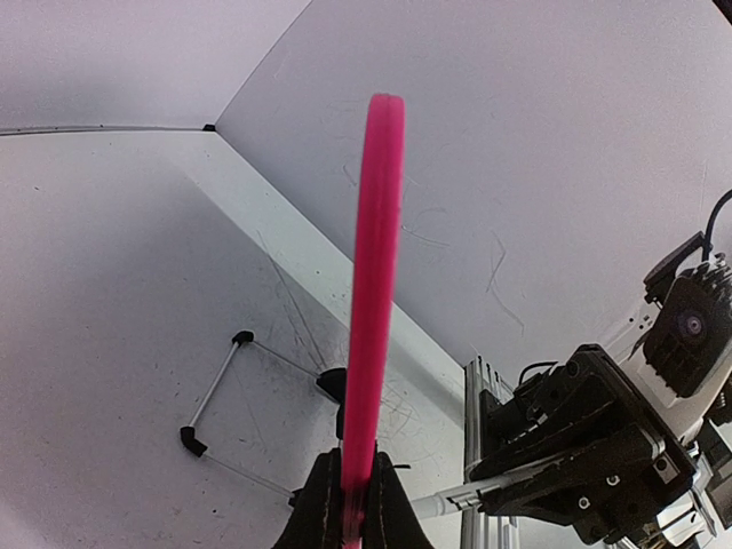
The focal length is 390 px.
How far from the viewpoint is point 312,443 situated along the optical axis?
1.142 feet

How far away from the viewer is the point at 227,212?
1.794 ft

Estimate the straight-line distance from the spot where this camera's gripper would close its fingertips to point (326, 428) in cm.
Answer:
30.7

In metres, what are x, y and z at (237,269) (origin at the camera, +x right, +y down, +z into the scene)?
(-0.147, 0.003, 0.469)

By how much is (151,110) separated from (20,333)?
481 millimetres

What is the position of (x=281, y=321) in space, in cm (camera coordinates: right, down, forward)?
(-8.9, 6.5, 45.8)

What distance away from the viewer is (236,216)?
0.556 metres

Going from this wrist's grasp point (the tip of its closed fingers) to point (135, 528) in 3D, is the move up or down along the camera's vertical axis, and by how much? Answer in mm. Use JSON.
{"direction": "down", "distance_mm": 114}

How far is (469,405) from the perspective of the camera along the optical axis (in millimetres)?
640

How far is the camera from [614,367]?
16.7cm

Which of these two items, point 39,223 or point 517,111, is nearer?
point 39,223

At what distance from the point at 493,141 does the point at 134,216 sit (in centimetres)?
58.9

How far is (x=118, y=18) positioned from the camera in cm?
35.8

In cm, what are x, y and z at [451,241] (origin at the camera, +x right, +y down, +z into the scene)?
(17.9, -4.8, 71.8)

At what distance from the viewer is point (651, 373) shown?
0.464ft

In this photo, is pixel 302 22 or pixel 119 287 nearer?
pixel 119 287

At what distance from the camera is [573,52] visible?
0.562 meters

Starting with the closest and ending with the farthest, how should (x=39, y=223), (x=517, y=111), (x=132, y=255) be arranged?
(x=39, y=223)
(x=132, y=255)
(x=517, y=111)

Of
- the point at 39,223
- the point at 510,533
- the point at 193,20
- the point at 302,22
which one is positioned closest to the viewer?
the point at 39,223

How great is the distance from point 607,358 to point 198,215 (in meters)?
0.482

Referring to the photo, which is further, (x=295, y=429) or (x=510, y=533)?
(x=510, y=533)

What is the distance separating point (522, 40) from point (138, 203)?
677 mm

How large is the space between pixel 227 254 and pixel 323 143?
0.352m

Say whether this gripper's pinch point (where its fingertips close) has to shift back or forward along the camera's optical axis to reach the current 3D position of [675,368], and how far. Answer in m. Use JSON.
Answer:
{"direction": "forward", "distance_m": 0.035}

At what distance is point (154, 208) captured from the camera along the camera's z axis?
1.414ft

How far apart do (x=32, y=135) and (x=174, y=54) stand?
0.857ft

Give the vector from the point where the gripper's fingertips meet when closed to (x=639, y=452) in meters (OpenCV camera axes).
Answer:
(0.121, 0.028, 0.030)
